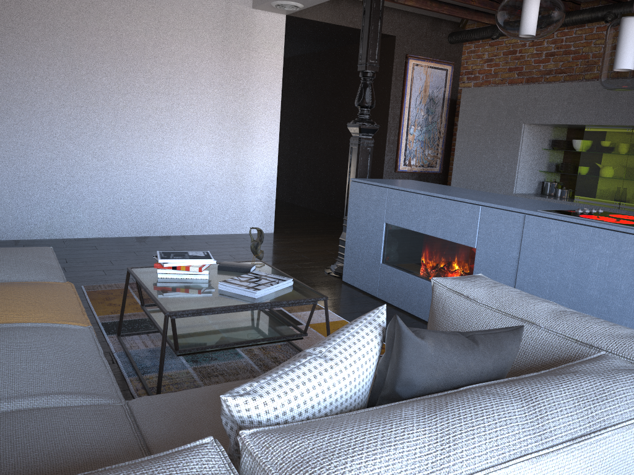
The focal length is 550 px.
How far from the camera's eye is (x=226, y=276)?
2.79 m

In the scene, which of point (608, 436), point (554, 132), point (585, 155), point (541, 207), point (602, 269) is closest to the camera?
point (608, 436)

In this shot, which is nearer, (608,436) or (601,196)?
(608,436)

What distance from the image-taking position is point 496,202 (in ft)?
10.3

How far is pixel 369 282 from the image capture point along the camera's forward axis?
4094 mm

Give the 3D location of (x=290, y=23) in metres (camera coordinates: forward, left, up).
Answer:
(6.45, 0.32, 2.55)

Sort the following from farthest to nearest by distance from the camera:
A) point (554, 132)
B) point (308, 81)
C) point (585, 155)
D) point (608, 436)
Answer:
point (308, 81)
point (554, 132)
point (585, 155)
point (608, 436)

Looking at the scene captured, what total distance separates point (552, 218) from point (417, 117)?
458 cm

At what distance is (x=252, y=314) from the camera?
2890 mm

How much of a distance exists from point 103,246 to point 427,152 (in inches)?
167

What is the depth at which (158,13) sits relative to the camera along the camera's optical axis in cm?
533

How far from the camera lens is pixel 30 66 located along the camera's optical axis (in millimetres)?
4896

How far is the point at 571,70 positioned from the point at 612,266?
166 inches

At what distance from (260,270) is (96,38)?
344cm

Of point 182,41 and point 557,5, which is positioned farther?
point 182,41

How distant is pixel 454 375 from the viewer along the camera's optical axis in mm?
1201

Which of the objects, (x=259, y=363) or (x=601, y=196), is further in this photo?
(x=601, y=196)

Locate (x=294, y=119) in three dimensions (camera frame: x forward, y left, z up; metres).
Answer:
(9.10, 0.37, 2.02)

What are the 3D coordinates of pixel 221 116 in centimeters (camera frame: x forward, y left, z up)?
(584, 101, 133)

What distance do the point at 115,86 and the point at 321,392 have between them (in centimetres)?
498

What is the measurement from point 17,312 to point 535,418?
187cm

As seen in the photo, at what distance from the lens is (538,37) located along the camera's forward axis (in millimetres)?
3008

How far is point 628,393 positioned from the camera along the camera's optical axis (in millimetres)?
1157
